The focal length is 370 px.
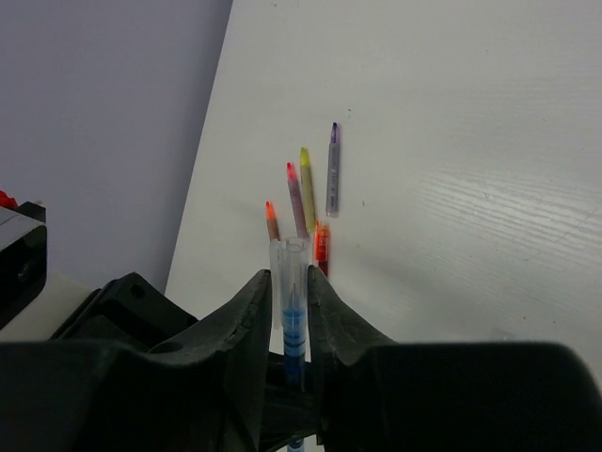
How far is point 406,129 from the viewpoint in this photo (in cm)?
34.6

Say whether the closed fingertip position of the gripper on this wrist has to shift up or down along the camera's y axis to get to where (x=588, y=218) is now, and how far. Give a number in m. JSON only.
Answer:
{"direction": "up", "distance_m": 0.026}

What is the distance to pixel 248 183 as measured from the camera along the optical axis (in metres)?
0.524

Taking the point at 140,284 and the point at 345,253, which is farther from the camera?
the point at 345,253

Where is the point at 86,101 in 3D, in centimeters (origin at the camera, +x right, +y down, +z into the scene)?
(-32.4, -19.1, 55.1)

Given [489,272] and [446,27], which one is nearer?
[489,272]

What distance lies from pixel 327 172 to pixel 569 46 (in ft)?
0.763

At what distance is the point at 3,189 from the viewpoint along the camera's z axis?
522 millimetres

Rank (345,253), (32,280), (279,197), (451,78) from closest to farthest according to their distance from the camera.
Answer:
(32,280)
(451,78)
(345,253)
(279,197)

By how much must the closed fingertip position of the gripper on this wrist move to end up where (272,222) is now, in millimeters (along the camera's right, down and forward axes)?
(-33, -27, 323)

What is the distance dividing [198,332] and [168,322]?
0.362 feet

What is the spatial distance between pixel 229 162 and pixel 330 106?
0.206m

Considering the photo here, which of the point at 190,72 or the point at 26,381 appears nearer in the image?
the point at 26,381

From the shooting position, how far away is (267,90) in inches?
20.14

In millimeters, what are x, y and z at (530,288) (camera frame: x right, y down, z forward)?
(162, 43, 262)

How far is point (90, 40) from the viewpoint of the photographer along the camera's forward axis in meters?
0.531

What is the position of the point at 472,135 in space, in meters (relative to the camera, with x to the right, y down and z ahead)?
(0.138, -0.076, 0.301)

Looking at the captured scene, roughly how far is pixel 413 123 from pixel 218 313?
11.74 inches

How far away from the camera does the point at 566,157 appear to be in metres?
0.252

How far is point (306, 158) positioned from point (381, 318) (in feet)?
0.661

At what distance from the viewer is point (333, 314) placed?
9.5 cm

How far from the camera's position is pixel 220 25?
0.636 meters

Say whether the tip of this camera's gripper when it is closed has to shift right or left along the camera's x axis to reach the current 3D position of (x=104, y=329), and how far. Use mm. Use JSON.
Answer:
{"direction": "left", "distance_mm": 82}

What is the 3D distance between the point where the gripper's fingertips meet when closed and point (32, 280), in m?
0.118

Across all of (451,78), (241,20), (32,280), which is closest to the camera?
(32,280)

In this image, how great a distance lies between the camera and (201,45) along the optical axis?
627mm

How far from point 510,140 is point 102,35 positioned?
563 mm
